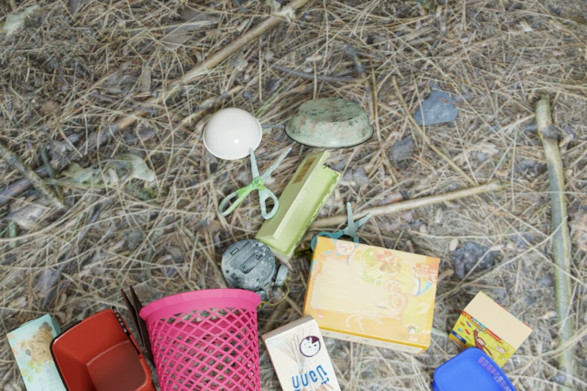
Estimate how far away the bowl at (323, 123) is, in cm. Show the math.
Endpoints: (284, 128), (372, 128)
Actual span: about 15.4 cm
Span in pixels = 372 - 284 = 88 px
Focal length: about 690 px
Depth = focal length * actual span / span in pixels = 690 * 15.4 / 88 = 120.8 cm
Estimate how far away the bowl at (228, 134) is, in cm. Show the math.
Endpoints: (202, 133), (262, 133)
Actual span: about 11.0 cm
Span in pixels = 262 - 202 = 60 px
Depth = focal length * actual span / span in pixels = 690 * 11.0 / 60 = 126.5 cm
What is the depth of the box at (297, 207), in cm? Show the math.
Endpoints: (330, 154), (270, 249)
Actual span: about 19.2 cm
Span in pixels = sqrt((330 - 270)^2 + (249 - 154)^2) = 112 px
Depth = focal length * actual span / span in pixels = 690 * 19.2 / 112 = 118.3 cm
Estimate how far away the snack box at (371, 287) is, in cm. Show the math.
Endpoints: (307, 283), (434, 307)
Actual span: about 20.2 cm
Span in pixels = sqrt((434 - 307)^2 + (307 - 283)^2) = 129 px
Depth = focal length * actual span / span in pixels = 690 * 20.2 / 129 = 108.0 cm
